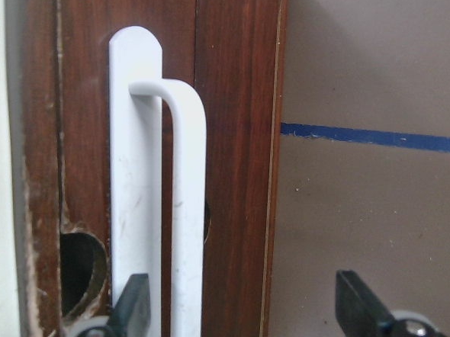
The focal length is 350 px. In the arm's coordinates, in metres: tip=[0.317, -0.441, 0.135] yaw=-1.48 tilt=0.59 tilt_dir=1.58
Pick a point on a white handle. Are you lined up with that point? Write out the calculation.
White handle: pixel (137, 85)
Spot straight below the gripper: (330, 219)
Offset right in the image ≈ -0.028 m
Offset up in the image ≈ 0.088 m
Image right, in the arm's axes = (cos(yaw), sin(yaw)) = (cos(-1.48), sin(-1.48)) = (0.091, -0.996)
Image up, in the arm's axes = (-sin(yaw), cos(yaw)) = (0.996, 0.091)
Move = offset right × image right + offset up × image up = -0.028 × (0.091, -0.996) + 0.088 × (0.996, 0.091) = (0.085, 0.036) m
Target = tip + move = (0.317, -0.441) + (0.085, 0.036) = (0.402, -0.405) m
Length of the move = √(0.085² + 0.036²) = 0.092 m
Lined up (within 0.02 m)? 0.092 ≥ 0.02, so no
